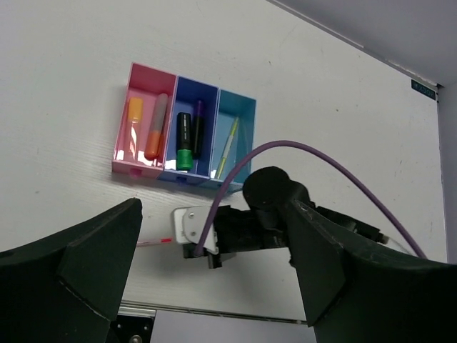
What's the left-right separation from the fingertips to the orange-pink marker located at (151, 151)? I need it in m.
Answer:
0.118 metres left
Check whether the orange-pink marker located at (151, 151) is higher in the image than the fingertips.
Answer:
Yes
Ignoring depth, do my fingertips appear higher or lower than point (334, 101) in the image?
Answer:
Lower
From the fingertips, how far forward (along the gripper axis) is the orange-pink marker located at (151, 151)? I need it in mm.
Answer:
Approximately 249 millimetres
